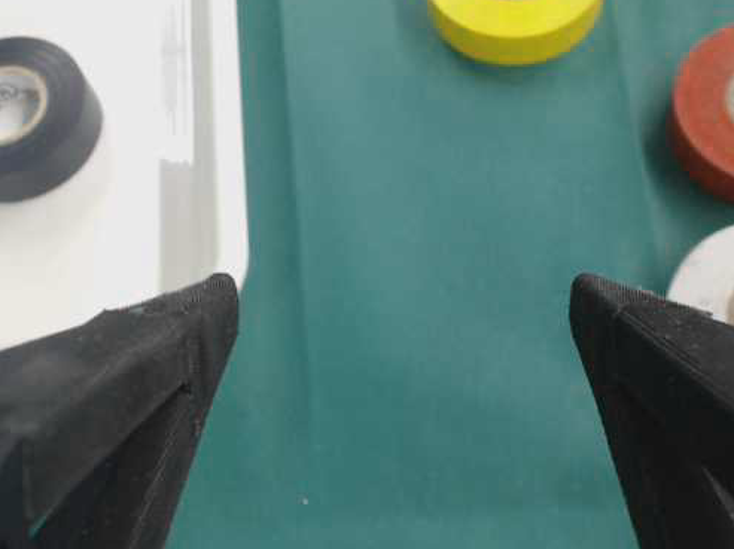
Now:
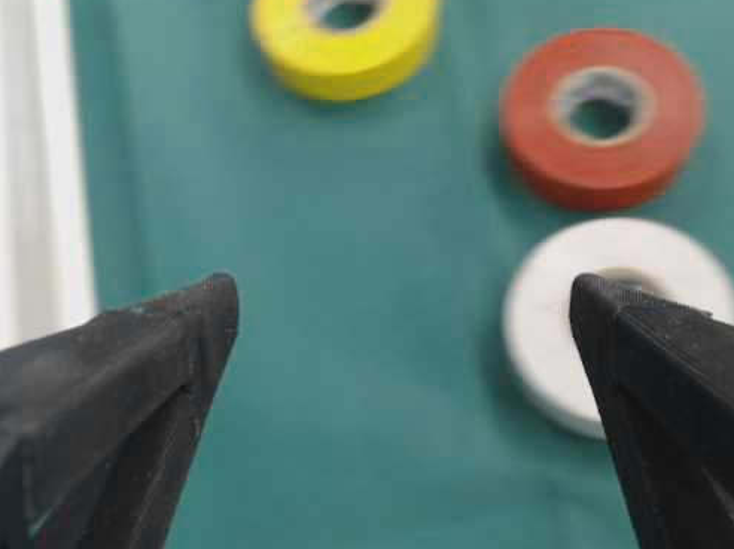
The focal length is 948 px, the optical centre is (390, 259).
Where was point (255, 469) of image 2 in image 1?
[384, 427]
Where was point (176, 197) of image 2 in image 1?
[325, 144]
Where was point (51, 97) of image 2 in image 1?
[218, 29]
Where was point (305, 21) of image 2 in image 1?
out of view
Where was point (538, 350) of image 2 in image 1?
hidden
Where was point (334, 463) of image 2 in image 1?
[464, 432]
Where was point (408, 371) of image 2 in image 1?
[548, 349]
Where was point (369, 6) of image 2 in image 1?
out of view
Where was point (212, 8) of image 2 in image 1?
out of view
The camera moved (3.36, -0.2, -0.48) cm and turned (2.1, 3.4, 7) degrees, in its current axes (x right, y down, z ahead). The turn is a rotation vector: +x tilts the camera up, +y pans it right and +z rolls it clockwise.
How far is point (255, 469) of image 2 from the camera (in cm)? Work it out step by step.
Same point in image 1: (384, 427)
Lens distortion: small
With the camera's turn undone = (384, 427) rotated by (-2.1, -3.4, -7) degrees = (350, 466)
Parallax in x = 350 - 255 = 95 px
Pixels from centre = 350 - 390 = -40 px
Depth = (focal length × move right - pixels from centre × move ahead) / parallax = (948 × 3.36 - (-40) × (-0.48)) / 95 = (3185.28 - 19.2) / 95 = 3166.08 / 95 = 33.3 cm
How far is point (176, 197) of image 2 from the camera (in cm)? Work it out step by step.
Same point in image 1: (325, 144)
Lens distortion: small
With the camera's turn undone = (325, 144) rotated by (-2.1, -3.4, -7) degrees = (257, 191)
Parallax in x = 257 - 176 = 81 px
Pixels from centre = 257 - 390 = -133 px
Depth = (focal length × move right - pixels from centre × move ahead) / parallax = (948 × 3.36 - (-133) × (-0.48)) / 81 = (3185.28 - 63.84) / 81 = 3121.44 / 81 = 38.5 cm
